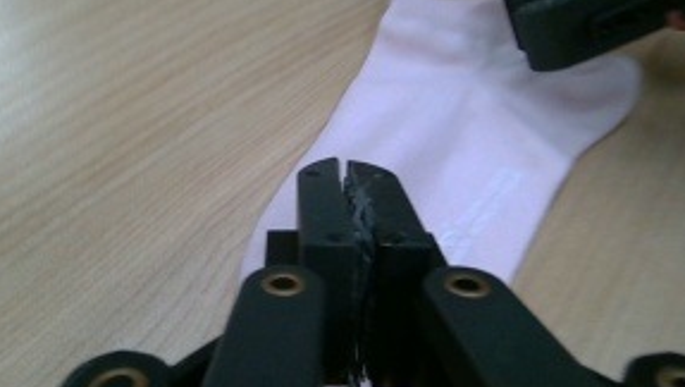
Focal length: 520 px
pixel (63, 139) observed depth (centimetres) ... 15
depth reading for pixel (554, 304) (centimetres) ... 15
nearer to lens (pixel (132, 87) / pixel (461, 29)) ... pixel (132, 87)
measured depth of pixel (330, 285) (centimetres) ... 8
